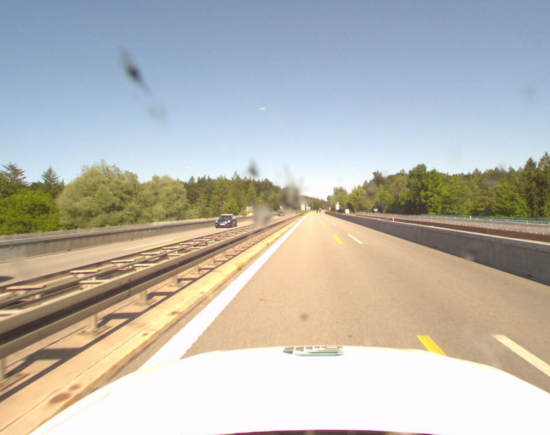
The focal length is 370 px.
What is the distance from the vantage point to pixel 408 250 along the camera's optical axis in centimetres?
1271

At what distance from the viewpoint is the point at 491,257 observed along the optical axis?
907 centimetres

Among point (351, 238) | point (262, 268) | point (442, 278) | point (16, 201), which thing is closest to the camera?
point (442, 278)

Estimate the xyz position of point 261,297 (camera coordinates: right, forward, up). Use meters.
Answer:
(-0.21, 6.34, -1.34)

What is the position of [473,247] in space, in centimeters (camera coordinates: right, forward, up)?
(580, 1016, -87)

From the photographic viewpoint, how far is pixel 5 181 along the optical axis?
8243cm

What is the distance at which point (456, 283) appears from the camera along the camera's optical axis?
7039mm

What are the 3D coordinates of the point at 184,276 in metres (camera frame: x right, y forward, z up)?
(-1.89, 8.14, -1.24)

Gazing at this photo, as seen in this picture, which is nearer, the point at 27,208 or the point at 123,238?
the point at 123,238

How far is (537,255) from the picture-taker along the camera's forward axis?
7.17m

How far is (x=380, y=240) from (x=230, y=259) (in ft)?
29.1

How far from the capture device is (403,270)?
8.65 m

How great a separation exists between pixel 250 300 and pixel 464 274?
494 cm

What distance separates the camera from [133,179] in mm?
64740

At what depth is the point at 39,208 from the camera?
2626 inches

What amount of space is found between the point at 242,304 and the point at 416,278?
3.98 metres

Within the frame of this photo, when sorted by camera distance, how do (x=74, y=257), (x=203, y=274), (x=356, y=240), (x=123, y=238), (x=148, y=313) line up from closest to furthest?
(x=148, y=313) → (x=203, y=274) → (x=74, y=257) → (x=356, y=240) → (x=123, y=238)

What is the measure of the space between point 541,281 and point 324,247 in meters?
8.00

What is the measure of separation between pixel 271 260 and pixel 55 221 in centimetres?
6548

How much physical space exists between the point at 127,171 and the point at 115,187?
21.5 feet

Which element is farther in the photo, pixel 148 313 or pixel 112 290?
pixel 148 313

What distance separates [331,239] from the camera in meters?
17.5
